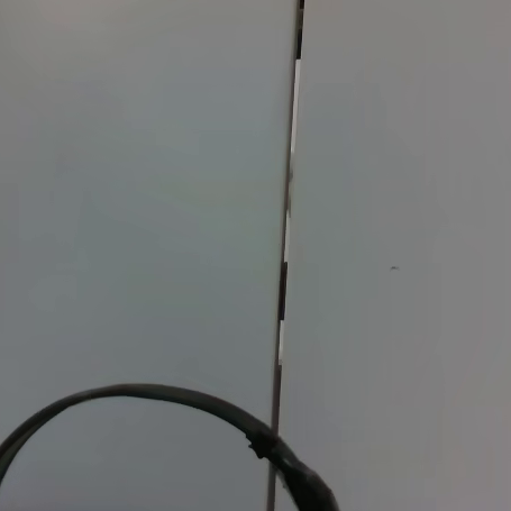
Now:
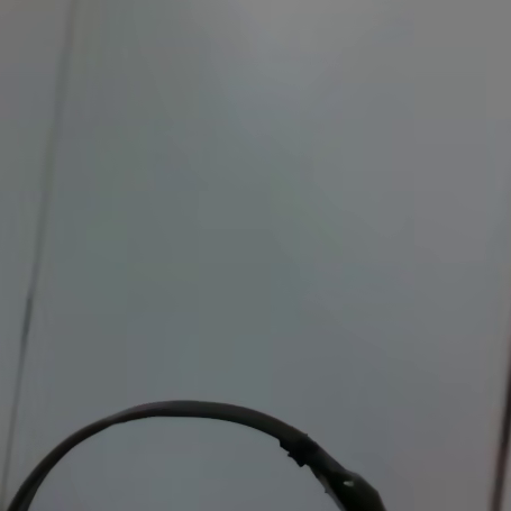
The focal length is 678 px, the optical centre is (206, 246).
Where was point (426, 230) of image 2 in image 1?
[211, 156]
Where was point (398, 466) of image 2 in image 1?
[198, 343]
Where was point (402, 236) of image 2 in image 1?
[193, 161]
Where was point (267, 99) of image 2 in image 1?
[67, 47]
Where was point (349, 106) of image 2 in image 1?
[143, 56]
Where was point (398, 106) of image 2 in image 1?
[183, 57]
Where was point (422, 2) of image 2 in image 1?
out of view
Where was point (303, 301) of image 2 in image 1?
[112, 222]
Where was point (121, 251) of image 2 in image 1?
out of view
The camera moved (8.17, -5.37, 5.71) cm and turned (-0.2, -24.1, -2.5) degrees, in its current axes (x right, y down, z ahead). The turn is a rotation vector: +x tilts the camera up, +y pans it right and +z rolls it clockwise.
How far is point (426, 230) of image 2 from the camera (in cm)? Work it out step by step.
Match in image 1: (211, 156)
Lens distortion: small
Without the rotation = (211, 156) rotated by (0.2, 24.1, 2.5) degrees = (520, 151)
Shift in x = 520 - 426 = 94 px
Pixels from centre = 520 - 206 = 314 px
Depth = (focal length * move right - pixels from centre * move ahead) / shift = (678 * 8.17 - 314 * 5.71) / 94 = (5539.26 - 1792.94) / 94 = 3746.32 / 94 = 39.9 cm
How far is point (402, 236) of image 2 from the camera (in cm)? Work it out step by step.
Match in image 1: (193, 161)
Lens distortion: small
Without the rotation = (193, 161) rotated by (0.2, 24.1, 2.5) degrees = (498, 157)
Shift in x = 498 - 402 = 96 px
Pixels from centre = 498 - 206 = 292 px
Depth = (focal length * move right - pixels from centre * move ahead) / shift = (678 * 8.17 - 292 * 5.71) / 96 = (5539.26 - 1667.32) / 96 = 3871.94 / 96 = 40.3 cm
